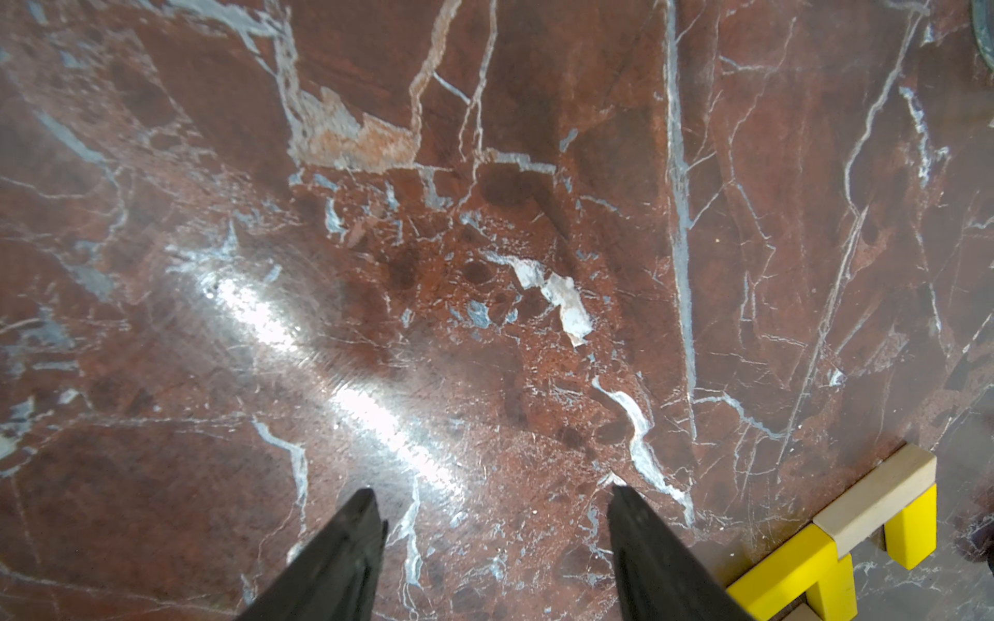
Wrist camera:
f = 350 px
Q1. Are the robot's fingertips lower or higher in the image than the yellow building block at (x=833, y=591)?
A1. Higher.

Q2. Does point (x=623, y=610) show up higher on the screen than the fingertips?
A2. No.

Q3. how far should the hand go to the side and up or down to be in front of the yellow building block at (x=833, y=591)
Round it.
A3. Right 25 cm, down 20 cm.

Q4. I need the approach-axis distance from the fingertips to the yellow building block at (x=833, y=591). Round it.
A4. 8 cm.

